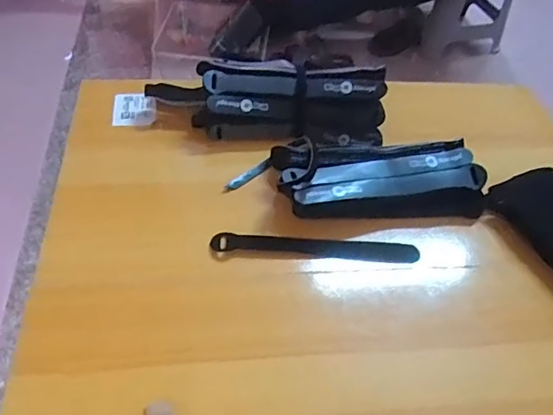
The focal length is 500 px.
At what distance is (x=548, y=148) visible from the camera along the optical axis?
1.832 feet

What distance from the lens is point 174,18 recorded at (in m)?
1.53

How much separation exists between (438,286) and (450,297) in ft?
0.04

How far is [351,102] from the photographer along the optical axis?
1.804ft

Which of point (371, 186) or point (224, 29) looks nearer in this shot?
point (371, 186)

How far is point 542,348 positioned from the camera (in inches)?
17.07

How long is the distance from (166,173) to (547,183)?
40.4cm

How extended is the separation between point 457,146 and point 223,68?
0.27 metres

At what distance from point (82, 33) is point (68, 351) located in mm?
1468

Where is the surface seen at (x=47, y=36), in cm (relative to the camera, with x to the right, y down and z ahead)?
(-96.1, -71.9, 206.0)

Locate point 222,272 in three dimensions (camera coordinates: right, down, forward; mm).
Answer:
(-49, 59, 448)

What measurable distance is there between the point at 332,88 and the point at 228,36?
37.60 inches

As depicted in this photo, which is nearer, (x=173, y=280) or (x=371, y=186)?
(x=173, y=280)

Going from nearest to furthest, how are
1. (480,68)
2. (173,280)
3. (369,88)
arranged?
(173,280), (369,88), (480,68)

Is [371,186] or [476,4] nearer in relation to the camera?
[371,186]

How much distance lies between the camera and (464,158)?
0.51 meters

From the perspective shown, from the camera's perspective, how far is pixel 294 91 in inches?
21.31

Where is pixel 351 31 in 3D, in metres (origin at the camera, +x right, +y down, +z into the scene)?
(0.245, -0.575, 1.625)

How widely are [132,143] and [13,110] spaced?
1745 millimetres

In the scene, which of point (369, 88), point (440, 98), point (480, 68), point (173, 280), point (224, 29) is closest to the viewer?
point (173, 280)

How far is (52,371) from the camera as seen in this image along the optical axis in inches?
14.46

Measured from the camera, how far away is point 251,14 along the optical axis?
134.8cm

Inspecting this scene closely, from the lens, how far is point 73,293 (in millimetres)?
405
